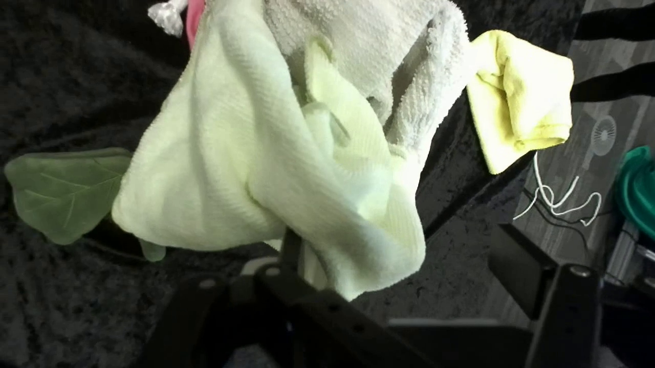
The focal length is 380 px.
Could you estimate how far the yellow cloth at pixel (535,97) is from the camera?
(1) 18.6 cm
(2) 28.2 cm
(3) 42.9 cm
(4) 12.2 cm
(3)
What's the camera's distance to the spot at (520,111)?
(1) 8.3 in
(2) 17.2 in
(2)
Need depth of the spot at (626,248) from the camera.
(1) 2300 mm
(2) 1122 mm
(1)
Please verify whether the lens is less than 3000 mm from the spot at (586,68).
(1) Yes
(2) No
(1)
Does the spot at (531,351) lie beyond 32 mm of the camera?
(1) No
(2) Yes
(2)
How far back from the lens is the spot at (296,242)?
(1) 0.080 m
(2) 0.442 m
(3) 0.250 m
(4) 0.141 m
(4)
